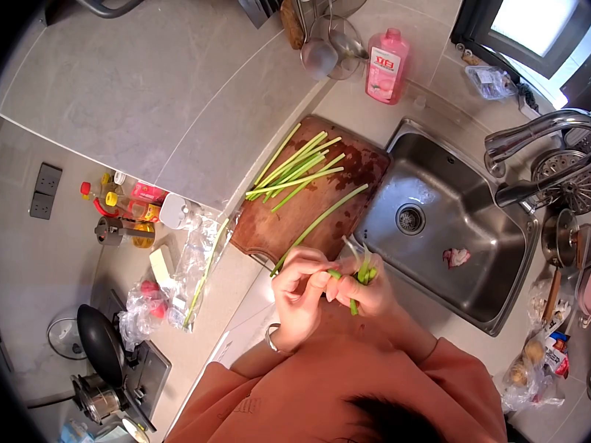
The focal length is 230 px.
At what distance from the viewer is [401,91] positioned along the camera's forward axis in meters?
0.530

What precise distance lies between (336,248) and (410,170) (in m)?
0.427

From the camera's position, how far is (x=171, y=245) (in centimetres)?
63.0

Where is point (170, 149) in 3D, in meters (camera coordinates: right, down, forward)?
(-0.202, -0.114, 0.310)

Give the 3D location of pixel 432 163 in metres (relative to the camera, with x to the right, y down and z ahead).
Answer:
(0.440, -0.191, 0.621)

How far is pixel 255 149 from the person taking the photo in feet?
1.710

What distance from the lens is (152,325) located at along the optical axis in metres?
0.490

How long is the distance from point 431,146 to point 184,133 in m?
0.651

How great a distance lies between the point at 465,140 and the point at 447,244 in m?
0.366

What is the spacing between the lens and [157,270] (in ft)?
1.885

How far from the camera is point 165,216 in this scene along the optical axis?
53.2cm

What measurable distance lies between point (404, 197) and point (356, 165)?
30.6cm

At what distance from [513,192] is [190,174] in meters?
0.844

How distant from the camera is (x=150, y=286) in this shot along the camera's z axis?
57.5cm

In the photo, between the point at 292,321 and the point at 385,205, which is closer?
the point at 292,321

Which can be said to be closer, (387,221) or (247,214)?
(247,214)

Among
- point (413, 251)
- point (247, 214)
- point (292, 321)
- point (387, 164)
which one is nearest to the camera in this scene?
point (292, 321)

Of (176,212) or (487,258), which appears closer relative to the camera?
(176,212)

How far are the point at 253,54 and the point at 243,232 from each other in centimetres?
40.2

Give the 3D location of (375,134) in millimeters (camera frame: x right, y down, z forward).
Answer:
(209, -232, 545)

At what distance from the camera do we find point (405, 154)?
0.670 metres

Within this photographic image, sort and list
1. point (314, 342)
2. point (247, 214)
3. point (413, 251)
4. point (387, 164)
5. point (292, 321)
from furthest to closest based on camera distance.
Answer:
point (413, 251) → point (247, 214) → point (387, 164) → point (314, 342) → point (292, 321)

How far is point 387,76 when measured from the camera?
444 mm
